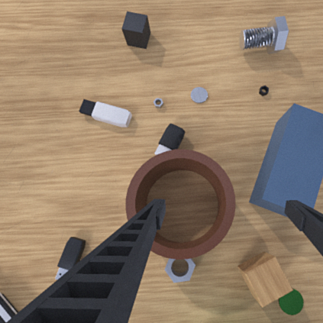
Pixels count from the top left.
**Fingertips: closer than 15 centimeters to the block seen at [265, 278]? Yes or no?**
yes

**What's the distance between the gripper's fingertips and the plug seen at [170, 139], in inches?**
4.6

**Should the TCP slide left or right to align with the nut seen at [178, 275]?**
left

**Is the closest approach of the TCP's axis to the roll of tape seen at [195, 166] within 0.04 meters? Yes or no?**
yes

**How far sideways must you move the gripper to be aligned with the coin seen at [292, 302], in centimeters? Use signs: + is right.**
7.8

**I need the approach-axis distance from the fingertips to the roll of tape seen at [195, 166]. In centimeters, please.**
8.0

